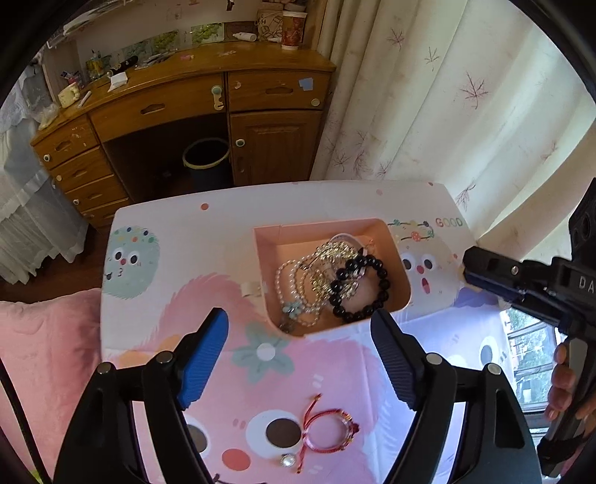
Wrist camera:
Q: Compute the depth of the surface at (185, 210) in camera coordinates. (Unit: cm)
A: 31.7 cm.
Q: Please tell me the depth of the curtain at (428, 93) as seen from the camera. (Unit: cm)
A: 27.6 cm.
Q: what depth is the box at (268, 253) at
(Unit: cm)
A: 29.4 cm.
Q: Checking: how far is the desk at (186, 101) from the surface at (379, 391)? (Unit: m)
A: 0.841 m.
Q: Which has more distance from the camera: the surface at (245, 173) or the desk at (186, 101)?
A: The surface at (245, 173).
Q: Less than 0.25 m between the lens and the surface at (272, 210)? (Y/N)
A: N.
